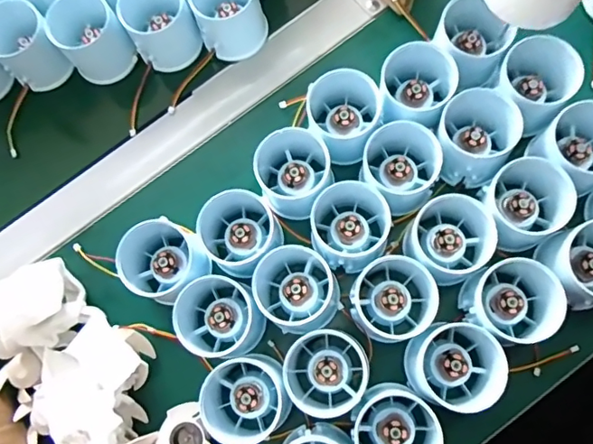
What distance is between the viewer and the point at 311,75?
0.413 m

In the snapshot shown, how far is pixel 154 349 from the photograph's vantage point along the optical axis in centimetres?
37.6

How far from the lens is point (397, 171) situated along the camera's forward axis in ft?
1.175

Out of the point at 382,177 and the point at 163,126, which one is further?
the point at 163,126

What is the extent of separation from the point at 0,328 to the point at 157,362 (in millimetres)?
106

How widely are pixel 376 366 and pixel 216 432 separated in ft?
0.381

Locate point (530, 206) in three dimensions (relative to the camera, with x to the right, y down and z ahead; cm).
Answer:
(15.7, -1.1, 34.4)

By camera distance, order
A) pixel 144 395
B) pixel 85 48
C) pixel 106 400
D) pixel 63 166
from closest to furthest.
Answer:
pixel 106 400, pixel 144 395, pixel 85 48, pixel 63 166

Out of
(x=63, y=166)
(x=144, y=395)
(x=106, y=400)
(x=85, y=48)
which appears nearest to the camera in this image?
(x=106, y=400)

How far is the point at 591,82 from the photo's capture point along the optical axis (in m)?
0.390

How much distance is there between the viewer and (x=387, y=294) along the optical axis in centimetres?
33.9

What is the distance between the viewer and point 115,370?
1.119 feet

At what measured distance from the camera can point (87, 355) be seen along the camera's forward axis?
34.6 centimetres

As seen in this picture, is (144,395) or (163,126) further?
(163,126)

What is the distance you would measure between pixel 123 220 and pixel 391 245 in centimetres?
21.2

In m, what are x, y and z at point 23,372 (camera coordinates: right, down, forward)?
(-0.194, 0.107, 0.365)

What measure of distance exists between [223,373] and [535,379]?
0.212 meters

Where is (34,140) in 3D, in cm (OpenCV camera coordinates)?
(-56.5, -17.7, 110.8)

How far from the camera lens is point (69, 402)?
33.2cm

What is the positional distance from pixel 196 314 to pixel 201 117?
170 mm

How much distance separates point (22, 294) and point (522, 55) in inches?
15.59

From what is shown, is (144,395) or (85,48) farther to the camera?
(85,48)

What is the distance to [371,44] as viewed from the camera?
0.413m
